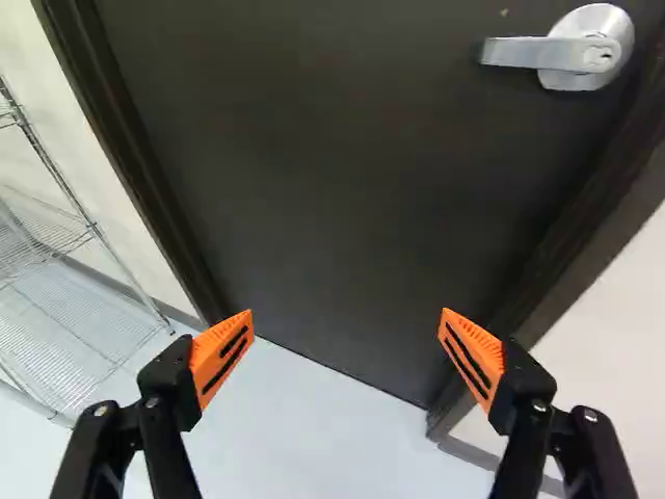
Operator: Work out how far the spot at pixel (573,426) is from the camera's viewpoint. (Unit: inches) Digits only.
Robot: 3.8
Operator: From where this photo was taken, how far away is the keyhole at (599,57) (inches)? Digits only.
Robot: 8.3
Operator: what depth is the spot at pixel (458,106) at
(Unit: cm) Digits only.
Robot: 32.7
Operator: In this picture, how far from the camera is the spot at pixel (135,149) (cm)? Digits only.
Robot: 52.1
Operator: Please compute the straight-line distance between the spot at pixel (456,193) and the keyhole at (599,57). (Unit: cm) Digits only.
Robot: 20.5
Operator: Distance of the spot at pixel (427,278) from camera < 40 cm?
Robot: no
